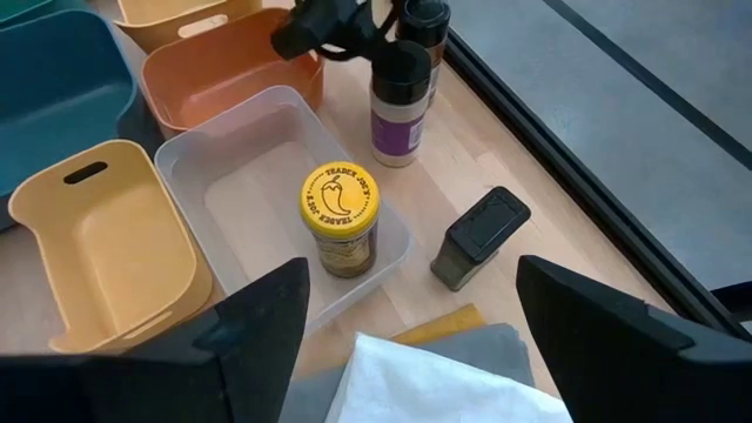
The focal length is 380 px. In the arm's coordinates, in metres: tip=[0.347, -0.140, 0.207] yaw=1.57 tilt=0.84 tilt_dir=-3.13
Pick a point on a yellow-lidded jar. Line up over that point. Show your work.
Yellow-lidded jar: pixel (340, 217)
Going straight down, the gripper lands at: (395, 356)
Offset right in the picture: about -0.033 m
Offset up in the picture: about 0.068 m
Picture right, in the arm's axes = (cos(yaw), sin(yaw)) = (cos(1.57), sin(1.57)) = (0.001, 1.000)
Picture up, in the arm's axes = (-sin(yaw), cos(yaw)) = (-1.000, 0.001)
Move = offset right * picture right + offset up * picture up = -0.033 * (0.001, 1.000) + 0.068 * (-1.000, 0.001) = (-0.068, -0.033) m
New position = tip + move = (0.347, -0.140) + (-0.068, -0.033) = (0.279, -0.173) m
Length of the move = sqrt((-0.068)^2 + (-0.033)^2) = 0.076 m
Lined up before moving (within 0.02 m)? 0.076 >= 0.02, so no
